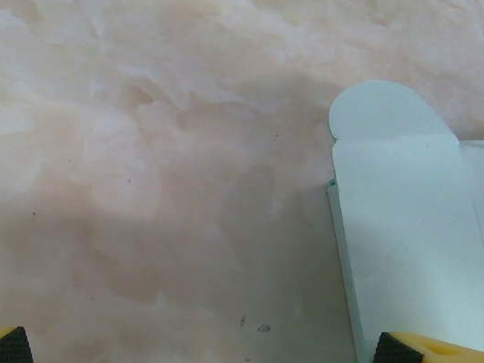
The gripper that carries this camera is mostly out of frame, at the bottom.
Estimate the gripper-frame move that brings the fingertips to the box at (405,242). right 2.3 inches / up 0.8 inches / forward 0.8 inches
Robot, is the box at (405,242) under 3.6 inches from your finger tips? yes
